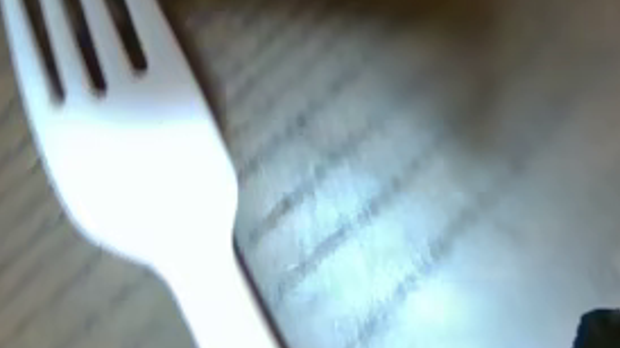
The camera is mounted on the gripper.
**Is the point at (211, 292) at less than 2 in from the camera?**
nope

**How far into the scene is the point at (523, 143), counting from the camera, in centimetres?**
about 11.6 cm

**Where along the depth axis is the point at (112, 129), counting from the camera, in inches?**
about 4.0 in

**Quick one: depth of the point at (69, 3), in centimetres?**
about 9.7 cm

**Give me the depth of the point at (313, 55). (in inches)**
about 4.2 in

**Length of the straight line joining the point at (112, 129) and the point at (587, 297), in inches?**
about 3.3 in

